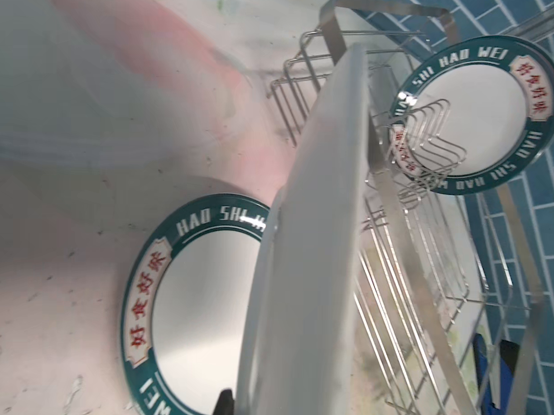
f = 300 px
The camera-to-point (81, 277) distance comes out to 18.4 cm.
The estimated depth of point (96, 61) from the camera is 22.2 cm.
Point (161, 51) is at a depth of 26.1 cm.
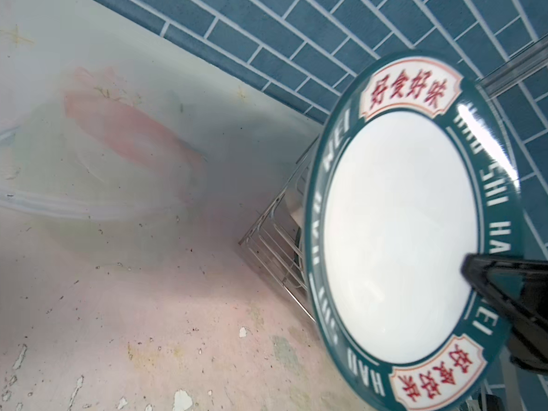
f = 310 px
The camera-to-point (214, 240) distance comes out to 35.5 cm.
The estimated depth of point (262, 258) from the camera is 40.2 cm.
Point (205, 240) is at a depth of 34.5 cm.
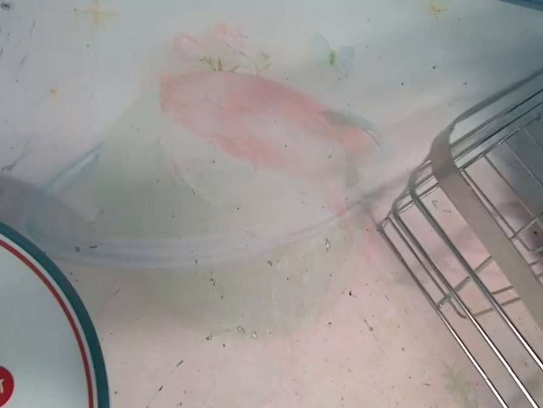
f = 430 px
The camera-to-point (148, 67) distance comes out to 32.4 cm.
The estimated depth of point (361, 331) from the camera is 29.2 cm.
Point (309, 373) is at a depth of 26.9 cm.
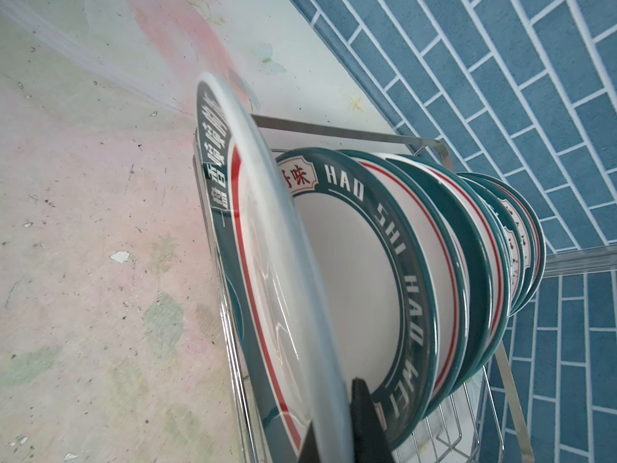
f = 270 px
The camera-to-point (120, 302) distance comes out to 24.5 cm.
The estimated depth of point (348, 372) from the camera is 18.0 cm.
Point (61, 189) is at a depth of 24.6 cm.
